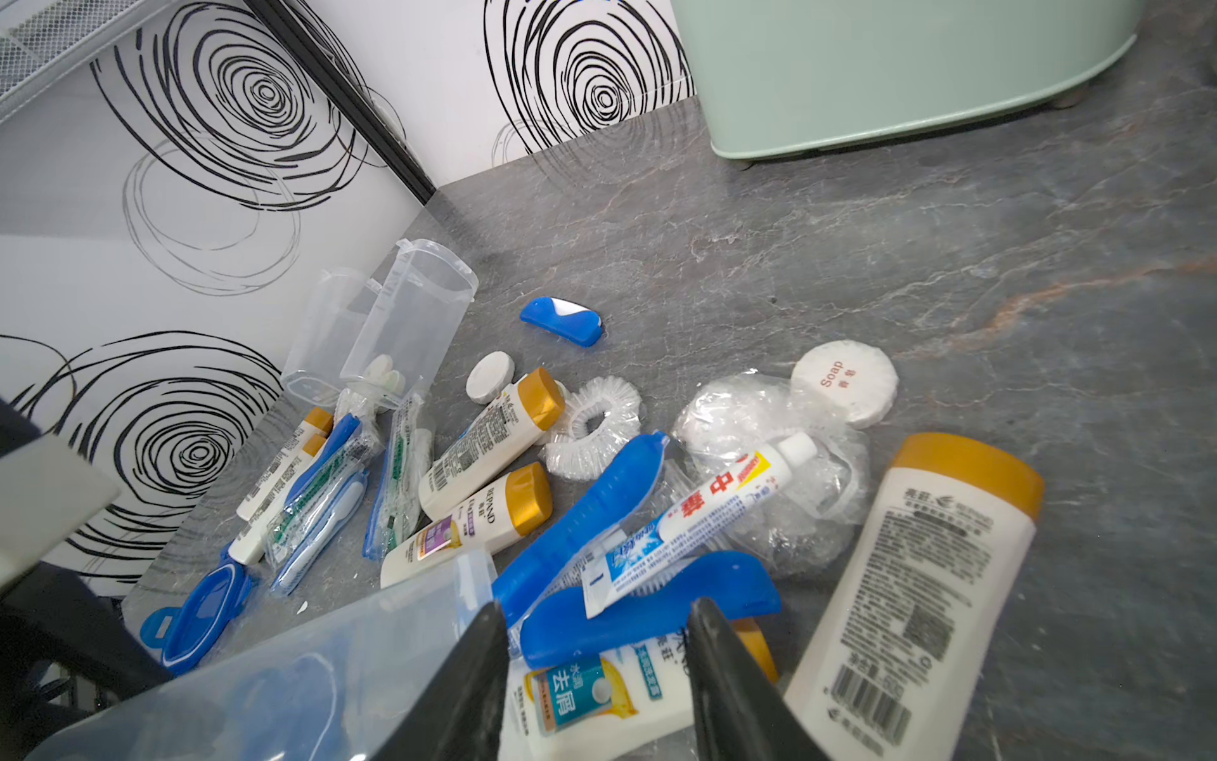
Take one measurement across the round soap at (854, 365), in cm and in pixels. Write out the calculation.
Real size ≈ 3.2 cm
Edges: (833, 402), (867, 345)
Size in pixels = √((867 - 833)² + (402 - 345)²) = 66 px
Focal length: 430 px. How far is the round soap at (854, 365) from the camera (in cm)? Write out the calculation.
Depth = focal length × real size / size in pixels = 430 × 3.2 / 66 = 20.8 cm
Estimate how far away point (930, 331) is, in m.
0.21
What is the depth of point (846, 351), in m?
0.21
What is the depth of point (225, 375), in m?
0.62
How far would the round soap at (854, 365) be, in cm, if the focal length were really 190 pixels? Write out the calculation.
Depth = focal length × real size / size in pixels = 190 × 3.2 / 66 = 9.2 cm
